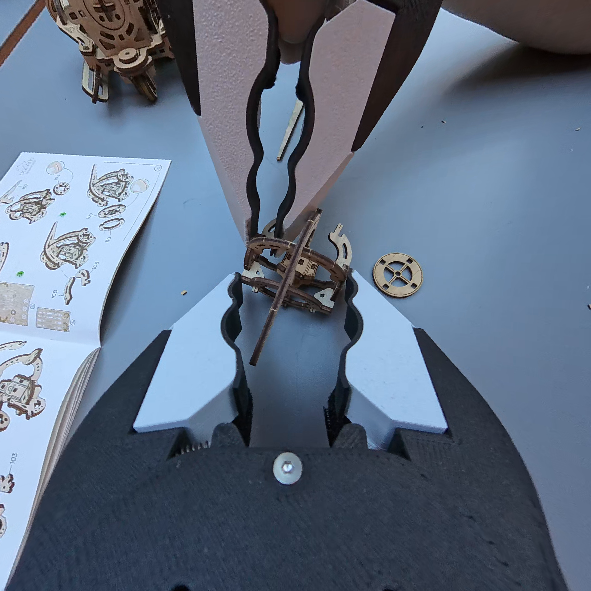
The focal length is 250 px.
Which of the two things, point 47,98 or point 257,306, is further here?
point 47,98

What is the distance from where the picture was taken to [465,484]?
0.05 m

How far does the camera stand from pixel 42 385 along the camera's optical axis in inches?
5.53

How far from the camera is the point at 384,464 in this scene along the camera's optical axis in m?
0.05

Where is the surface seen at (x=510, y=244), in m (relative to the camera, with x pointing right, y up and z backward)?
(0.136, 0.032, -0.157)

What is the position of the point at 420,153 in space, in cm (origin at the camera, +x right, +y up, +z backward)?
(9.3, 10.6, -18.5)

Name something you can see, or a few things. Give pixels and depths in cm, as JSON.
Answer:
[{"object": "long thin curved strip", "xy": [271, 316], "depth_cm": 10.3}, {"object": "larger built wooden model", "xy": [108, 41], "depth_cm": 19.3}, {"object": "loose round wooden wheel", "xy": [397, 275], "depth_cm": 15.7}, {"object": "open instruction booklet", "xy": [73, 243], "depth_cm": 17.2}]

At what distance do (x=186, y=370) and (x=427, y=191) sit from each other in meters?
0.19

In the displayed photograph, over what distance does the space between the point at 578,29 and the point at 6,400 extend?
445 millimetres

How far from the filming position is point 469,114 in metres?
0.19

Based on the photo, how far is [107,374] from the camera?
0.15 metres

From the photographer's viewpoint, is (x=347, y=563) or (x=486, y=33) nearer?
(x=347, y=563)

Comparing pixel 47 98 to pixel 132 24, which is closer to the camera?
pixel 132 24

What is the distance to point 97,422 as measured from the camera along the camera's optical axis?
0.205 ft

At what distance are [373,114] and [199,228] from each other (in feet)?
0.43

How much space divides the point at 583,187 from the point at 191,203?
271 mm

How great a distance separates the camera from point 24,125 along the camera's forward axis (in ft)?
0.75

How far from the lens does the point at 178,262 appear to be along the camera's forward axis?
17.1cm
